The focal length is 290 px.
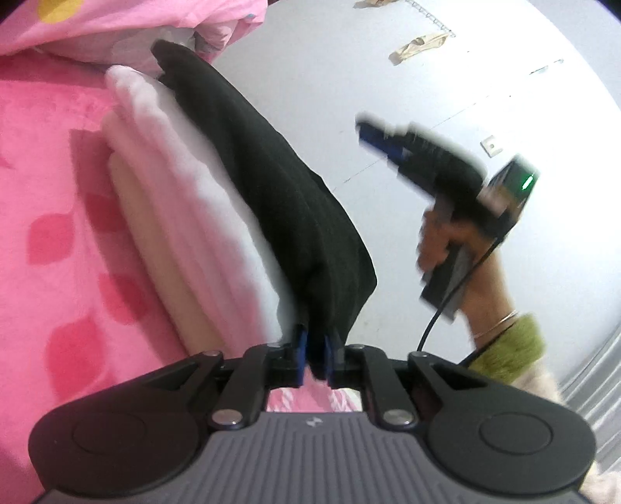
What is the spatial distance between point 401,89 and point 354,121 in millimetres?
281

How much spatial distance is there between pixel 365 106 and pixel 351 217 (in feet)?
1.714

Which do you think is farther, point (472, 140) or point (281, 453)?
point (472, 140)

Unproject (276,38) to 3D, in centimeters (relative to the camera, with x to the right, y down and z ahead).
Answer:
(-19.2, -124.7, 122.3)

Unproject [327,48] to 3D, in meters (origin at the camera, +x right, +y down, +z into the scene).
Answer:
(0.081, -1.098, 1.164)

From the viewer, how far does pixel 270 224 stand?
0.473 feet

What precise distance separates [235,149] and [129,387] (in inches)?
5.00

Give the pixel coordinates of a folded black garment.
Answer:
[271,186]

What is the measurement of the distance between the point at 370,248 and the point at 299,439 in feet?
3.760

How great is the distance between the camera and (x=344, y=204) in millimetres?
1179

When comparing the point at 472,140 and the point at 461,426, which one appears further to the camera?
the point at 472,140

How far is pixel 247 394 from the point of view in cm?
6.9

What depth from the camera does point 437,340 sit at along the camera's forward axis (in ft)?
3.755

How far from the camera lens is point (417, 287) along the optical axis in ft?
3.744

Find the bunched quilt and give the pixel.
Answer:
(136, 23)

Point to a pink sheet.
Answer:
(51, 193)

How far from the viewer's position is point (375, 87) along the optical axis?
1126mm

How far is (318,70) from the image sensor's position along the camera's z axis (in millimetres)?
1180

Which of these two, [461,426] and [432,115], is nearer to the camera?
[461,426]

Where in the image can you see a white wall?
[349, 78]

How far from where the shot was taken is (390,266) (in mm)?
1158
